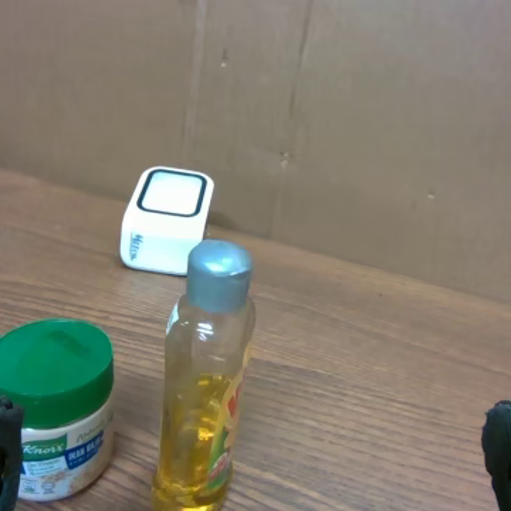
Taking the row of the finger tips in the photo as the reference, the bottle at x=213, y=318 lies above it.
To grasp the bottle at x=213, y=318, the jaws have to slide left.
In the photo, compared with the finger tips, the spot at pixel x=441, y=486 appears lower.
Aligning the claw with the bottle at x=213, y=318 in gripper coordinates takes 2 centimetres to the left and 5 centimetres down.
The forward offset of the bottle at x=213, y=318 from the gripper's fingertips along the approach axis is 11 centimetres.
